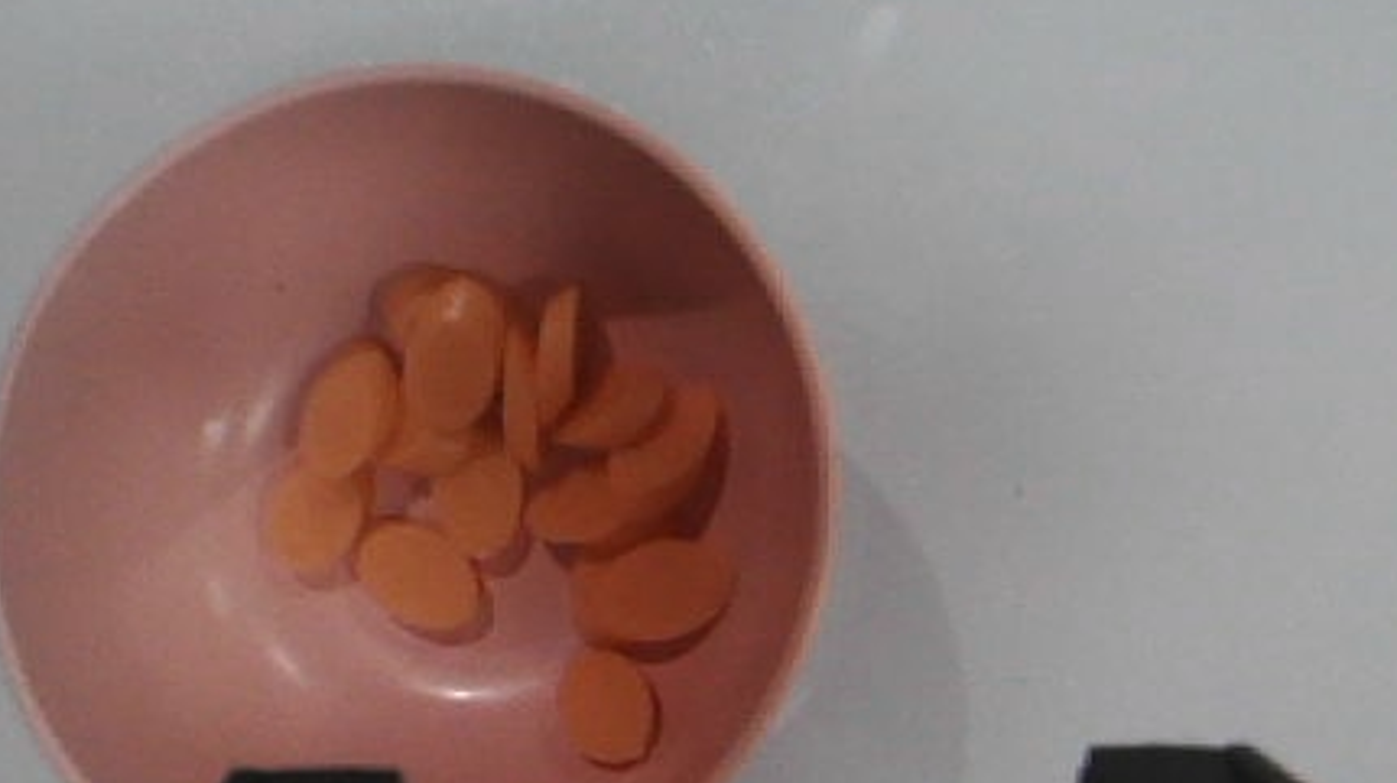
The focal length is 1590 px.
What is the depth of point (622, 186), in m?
0.262
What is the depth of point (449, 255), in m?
0.291
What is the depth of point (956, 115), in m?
0.296
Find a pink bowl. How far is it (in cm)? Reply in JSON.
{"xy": [170, 654], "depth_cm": 28.3}
